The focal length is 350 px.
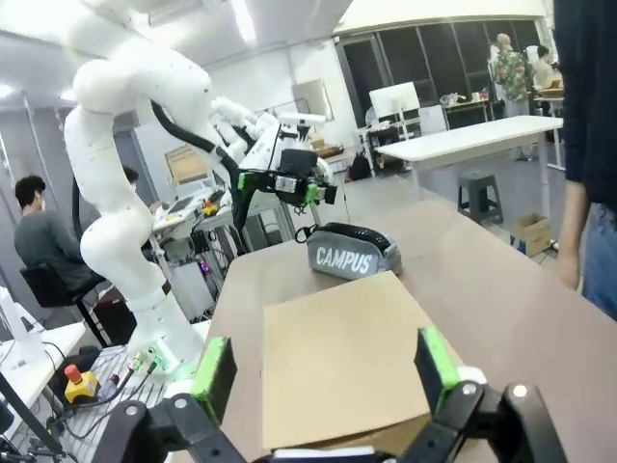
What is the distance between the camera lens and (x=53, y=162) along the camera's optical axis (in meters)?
3.017

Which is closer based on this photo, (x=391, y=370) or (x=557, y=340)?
(x=391, y=370)

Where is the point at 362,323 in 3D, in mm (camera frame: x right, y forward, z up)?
(60, 373, -92)

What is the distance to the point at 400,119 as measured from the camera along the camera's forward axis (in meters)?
4.328

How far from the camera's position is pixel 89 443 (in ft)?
1.806

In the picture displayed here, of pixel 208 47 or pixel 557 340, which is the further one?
pixel 208 47

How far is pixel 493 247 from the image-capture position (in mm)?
597

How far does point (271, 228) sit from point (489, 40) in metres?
5.657

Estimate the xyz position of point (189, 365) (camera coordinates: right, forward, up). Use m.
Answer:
(-0.272, 0.730, -0.286)

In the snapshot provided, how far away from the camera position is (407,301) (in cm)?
38.7

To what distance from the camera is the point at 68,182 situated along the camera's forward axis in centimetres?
324.8

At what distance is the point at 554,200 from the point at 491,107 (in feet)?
11.381

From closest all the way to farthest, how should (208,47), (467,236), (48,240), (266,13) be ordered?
1. (467,236)
2. (48,240)
3. (266,13)
4. (208,47)

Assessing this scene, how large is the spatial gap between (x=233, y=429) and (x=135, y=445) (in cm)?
35.0

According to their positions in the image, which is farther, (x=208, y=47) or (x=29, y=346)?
(x=208, y=47)

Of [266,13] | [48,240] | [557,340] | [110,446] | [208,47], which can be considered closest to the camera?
[110,446]

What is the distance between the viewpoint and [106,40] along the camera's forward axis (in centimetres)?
251.2

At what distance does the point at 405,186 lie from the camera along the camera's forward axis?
402.3 centimetres

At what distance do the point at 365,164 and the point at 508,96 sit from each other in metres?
2.199

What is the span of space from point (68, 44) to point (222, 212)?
86.53 inches

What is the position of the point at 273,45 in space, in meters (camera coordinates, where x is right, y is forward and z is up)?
(-0.572, 5.047, 3.143)

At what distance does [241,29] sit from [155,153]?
2552 millimetres

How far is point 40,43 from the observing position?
192.1cm
